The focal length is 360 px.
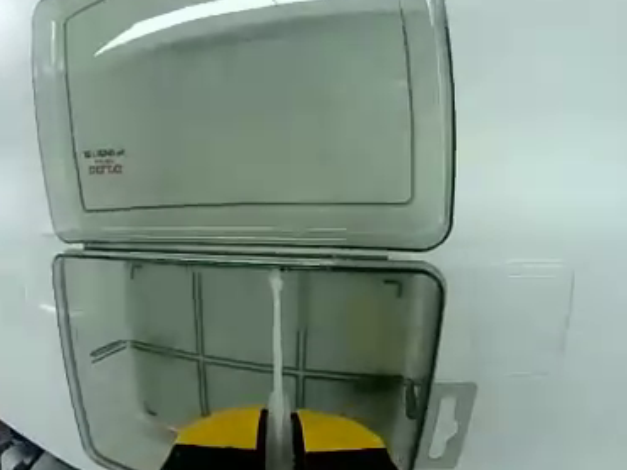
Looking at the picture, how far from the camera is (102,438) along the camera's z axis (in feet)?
0.475

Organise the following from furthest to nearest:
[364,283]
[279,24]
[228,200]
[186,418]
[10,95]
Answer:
[10,95]
[186,418]
[364,283]
[228,200]
[279,24]

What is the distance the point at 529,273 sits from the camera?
13.8cm

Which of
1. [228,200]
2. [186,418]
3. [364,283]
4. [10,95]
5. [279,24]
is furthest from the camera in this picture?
[10,95]

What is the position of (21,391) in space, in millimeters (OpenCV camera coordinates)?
(-257, 140, 215)

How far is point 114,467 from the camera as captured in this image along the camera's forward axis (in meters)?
0.135

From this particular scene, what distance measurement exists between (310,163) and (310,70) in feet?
0.101

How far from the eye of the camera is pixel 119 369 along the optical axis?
6.73 inches

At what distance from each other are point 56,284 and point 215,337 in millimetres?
83

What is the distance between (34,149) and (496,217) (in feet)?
0.947

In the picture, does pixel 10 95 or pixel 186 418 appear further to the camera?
pixel 10 95

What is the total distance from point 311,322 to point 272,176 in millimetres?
72

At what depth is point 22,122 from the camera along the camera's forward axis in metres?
0.197

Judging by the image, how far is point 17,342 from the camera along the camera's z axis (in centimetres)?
21.0

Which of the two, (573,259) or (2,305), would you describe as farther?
(2,305)

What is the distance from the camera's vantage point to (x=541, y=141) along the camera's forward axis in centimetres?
13.4

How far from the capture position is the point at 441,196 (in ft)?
0.348

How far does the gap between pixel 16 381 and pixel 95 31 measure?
0.300m

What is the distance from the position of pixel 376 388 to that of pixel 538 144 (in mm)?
134

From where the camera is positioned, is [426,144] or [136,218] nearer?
[426,144]

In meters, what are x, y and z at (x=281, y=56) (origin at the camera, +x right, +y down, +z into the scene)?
(-0.009, -0.058, 0.105)

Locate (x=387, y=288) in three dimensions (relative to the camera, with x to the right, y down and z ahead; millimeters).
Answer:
(32, 23, 150)

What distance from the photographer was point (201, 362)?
6.68 inches
